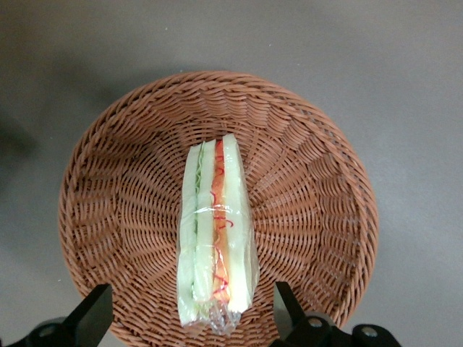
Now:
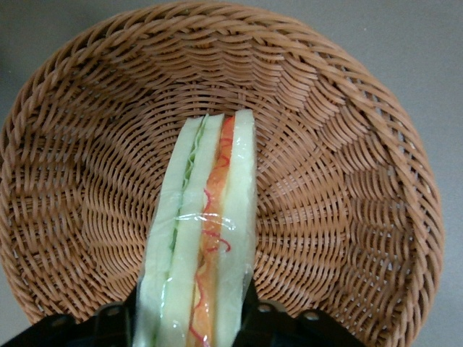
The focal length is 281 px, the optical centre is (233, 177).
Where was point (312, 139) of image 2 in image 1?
[279, 145]
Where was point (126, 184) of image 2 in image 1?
[152, 203]
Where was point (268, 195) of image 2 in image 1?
[256, 190]
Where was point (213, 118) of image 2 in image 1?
[208, 144]
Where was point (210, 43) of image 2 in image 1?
[196, 96]
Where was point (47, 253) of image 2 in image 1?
[101, 266]
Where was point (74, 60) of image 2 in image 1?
[109, 123]
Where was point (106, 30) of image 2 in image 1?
[128, 100]
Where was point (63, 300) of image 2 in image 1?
[119, 300]
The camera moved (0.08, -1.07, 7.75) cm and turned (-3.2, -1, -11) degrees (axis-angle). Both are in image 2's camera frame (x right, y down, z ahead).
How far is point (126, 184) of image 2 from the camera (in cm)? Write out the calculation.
Match in image 1: (152, 203)
Lens distortion: small
Corrected for the turn = (152, 203) rotated by (3.2, 1, 11) degrees = (155, 172)
Shift in x = 155 - 126 = 29 px
Pixels from centre = 155 - 233 = -78 px
Depth = (focal length * move right - pixels from centre * move ahead) / shift = (281 * 0.08 - (-78) * 7.75) / 29 = (22.48 - (-604.5)) / 29 = 626.98 / 29 = 21.6 cm
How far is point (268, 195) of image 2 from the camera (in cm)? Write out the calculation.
Match in image 1: (256, 190)
Lens distortion: small
Corrected for the turn = (256, 190) rotated by (3.2, 1, 11) degrees = (259, 179)
Shift in y = 179 - 195 = -16 px
Pixels from centre = 179 - 177 = 2 px
Depth = (focal length * move down - pixels from centre * move ahead) / shift = (281 * (-1.07) - 2 * 7.75) / (-16) = (-300.67 - 15.5) / (-16) = -316.17 / (-16) = 19.8 cm
